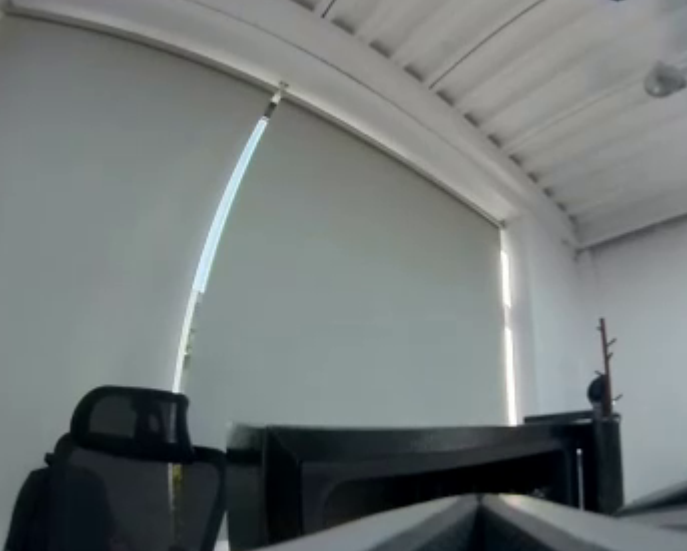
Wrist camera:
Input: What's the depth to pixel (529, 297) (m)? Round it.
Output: 1.70 metres.
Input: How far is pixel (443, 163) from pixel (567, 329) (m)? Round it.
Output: 1.51 metres.
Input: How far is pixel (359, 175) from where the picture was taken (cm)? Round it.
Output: 167 centimetres.
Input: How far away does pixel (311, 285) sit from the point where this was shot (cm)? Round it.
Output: 134 centimetres.
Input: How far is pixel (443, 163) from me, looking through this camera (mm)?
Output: 1835 millimetres.
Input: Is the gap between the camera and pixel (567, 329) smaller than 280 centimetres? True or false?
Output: True.
